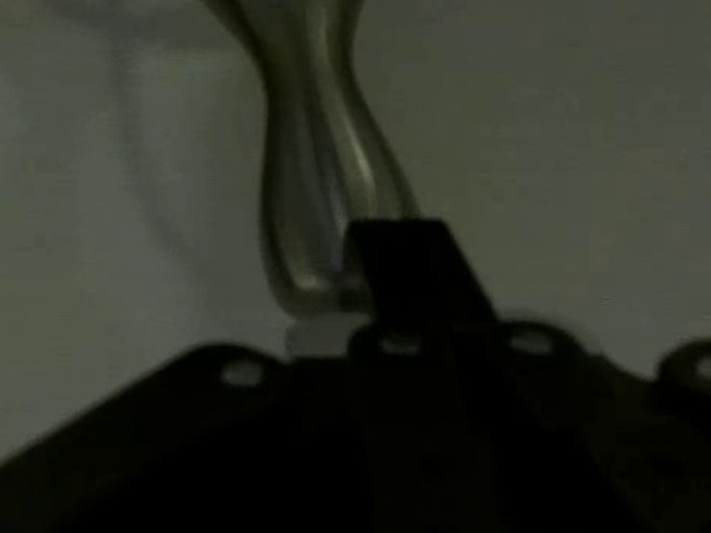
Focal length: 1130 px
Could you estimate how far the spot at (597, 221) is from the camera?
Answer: 34.7 centimeters
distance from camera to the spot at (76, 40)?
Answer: 34.0 centimeters
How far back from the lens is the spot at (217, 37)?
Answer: 34.2 centimeters
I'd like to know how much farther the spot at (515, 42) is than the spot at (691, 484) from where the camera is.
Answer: 24.4 centimeters
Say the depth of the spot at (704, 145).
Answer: 34.9 centimeters
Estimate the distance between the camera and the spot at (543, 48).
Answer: 34.6 centimeters
